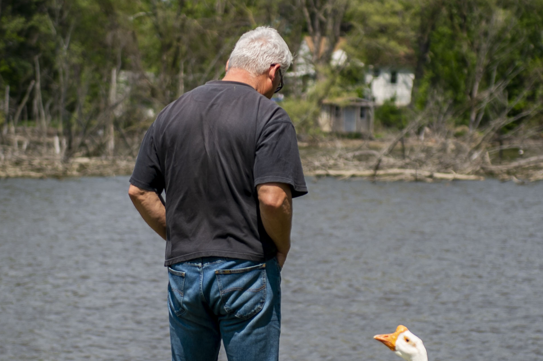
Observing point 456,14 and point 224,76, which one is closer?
point 224,76

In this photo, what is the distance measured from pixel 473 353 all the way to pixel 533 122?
50.3 metres

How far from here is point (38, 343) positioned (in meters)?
14.0

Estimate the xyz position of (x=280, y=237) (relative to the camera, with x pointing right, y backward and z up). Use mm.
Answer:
(39, -5028, -259)

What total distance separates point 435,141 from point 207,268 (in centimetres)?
4313

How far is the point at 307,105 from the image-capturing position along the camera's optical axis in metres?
49.0

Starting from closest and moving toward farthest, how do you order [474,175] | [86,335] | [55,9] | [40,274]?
1. [86,335]
2. [40,274]
3. [474,175]
4. [55,9]

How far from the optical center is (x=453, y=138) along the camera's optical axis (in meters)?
47.8

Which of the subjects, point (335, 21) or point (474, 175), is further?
point (335, 21)

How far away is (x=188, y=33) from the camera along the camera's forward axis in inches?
2165

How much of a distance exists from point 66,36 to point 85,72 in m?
8.67

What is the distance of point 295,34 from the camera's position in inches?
2279

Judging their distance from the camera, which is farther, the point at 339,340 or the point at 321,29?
the point at 321,29

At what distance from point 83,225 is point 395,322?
12.6 meters

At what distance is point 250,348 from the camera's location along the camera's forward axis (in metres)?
5.05

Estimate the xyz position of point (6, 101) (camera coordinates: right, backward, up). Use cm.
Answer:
(-1104, -4527, 331)

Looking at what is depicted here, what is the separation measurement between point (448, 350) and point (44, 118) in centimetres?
3421

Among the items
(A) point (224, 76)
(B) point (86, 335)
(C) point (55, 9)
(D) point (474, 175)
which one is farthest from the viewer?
(C) point (55, 9)

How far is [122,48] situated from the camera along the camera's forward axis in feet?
177

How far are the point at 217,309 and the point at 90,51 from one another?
2065 inches

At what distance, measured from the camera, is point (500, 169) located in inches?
1813

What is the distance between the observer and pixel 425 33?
58382mm

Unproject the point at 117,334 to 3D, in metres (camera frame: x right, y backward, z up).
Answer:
(-2.03, -14.54, -2.04)
